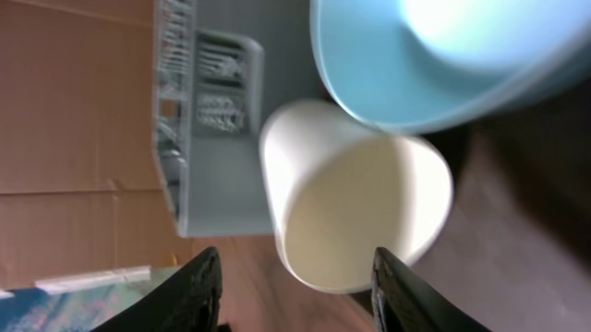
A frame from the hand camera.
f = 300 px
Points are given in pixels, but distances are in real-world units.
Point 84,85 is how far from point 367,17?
Point 367,17 and point 84,85 are 68.9 cm apart.
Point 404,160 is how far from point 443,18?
Point 443,18 and point 404,160 are 6.8 cm apart.
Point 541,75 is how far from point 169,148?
Point 169,148 and point 541,75 are 58.9 cm apart.
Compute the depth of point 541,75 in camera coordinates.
Relative to the camera, point 541,75 sits at a depth of 9.7 cm.
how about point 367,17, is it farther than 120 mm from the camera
Yes
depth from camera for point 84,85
Seen from the camera, point 84,85 lies at a depth of 63.1 cm.
